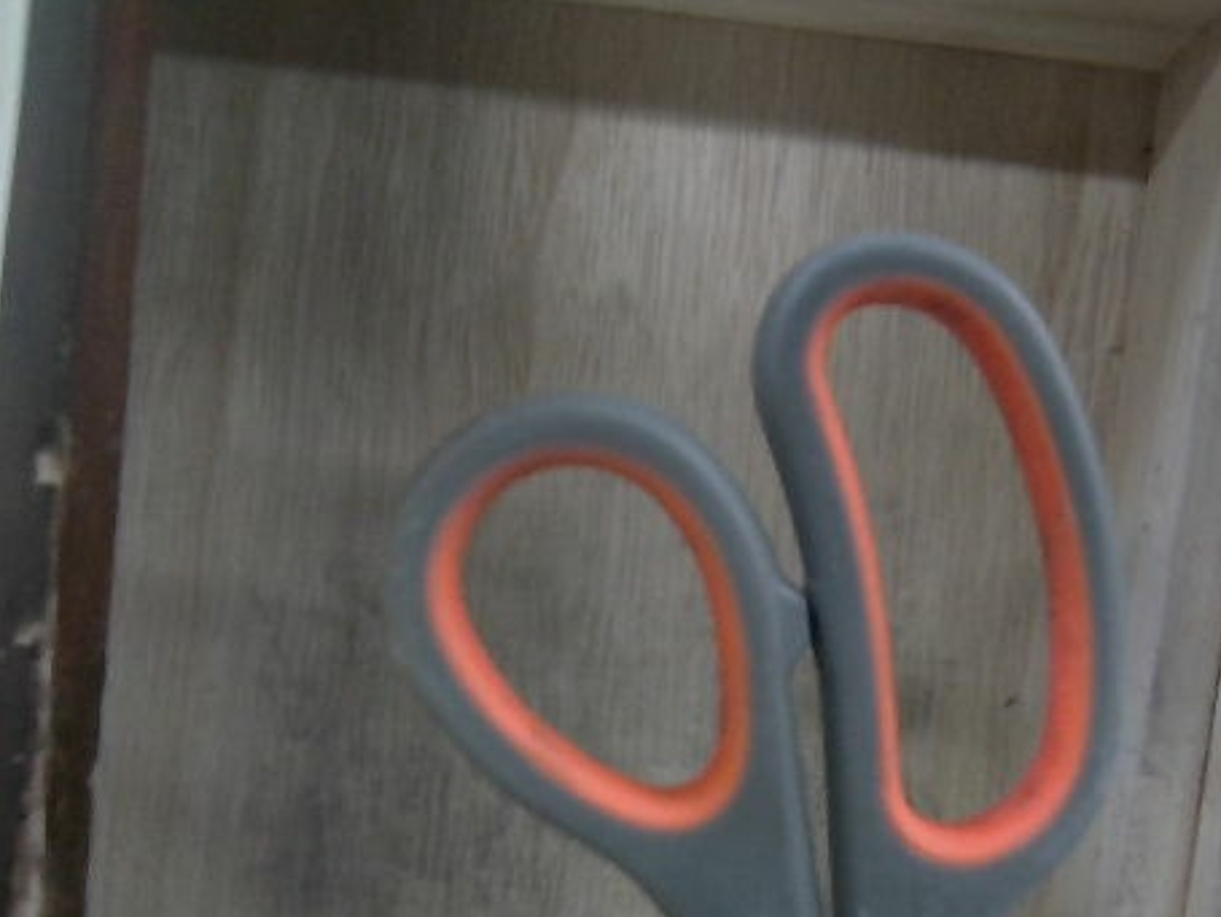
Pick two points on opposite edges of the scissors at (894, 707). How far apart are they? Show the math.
Physical size: about 6.7 cm
Endpoints: (634, 878), (1115, 562)
Size in the image = sqrt((1115 - 634)^2 + (878 - 562)^2) = 576 px
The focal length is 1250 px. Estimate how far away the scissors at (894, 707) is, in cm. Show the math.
Distance = focal length * physical size / size in the image = 1250 * 6.7 / 576 = 14.5 cm
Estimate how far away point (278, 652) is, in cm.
21.8
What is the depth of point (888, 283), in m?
0.141
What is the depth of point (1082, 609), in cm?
14.8
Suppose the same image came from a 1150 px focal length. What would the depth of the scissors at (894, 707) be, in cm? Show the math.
Distance = focal length * physical size / size in the image = 1150 * 6.7 / 576 = 13.4 cm
